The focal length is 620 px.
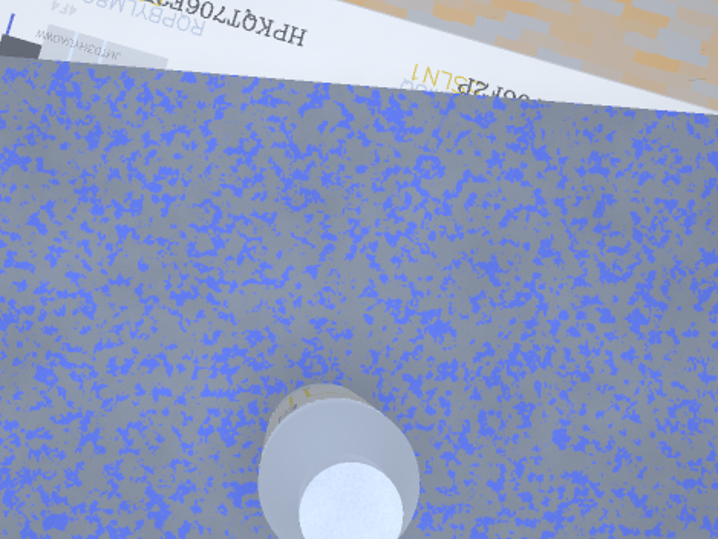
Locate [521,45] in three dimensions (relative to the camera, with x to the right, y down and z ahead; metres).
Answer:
(0.240, -0.336, 1.004)

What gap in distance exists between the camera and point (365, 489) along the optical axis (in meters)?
0.176

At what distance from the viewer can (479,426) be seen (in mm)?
311

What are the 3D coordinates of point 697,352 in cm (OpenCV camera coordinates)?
(16.8, 4.3, 32.9)

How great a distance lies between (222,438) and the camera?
29.5cm

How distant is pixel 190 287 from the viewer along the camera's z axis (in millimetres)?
302

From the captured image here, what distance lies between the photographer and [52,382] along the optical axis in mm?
288

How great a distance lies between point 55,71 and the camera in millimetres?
305

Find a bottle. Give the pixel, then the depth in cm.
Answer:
[339, 480], 17.5 cm

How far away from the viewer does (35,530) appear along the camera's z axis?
0.915 ft

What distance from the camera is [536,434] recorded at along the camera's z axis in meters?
0.314
